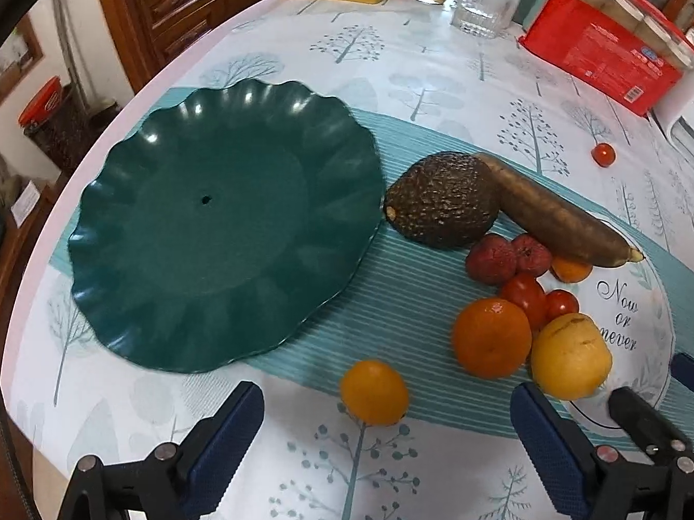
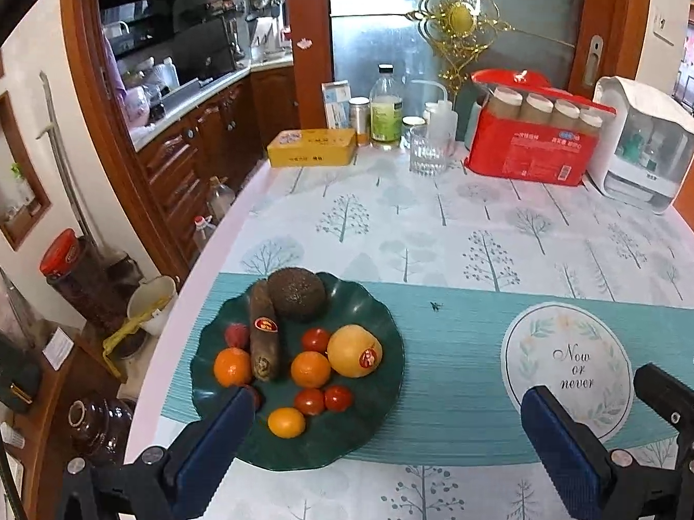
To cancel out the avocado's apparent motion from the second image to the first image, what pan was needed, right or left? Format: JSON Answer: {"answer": "right"}
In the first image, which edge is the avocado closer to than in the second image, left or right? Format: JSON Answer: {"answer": "right"}
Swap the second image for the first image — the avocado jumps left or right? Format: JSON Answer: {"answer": "right"}
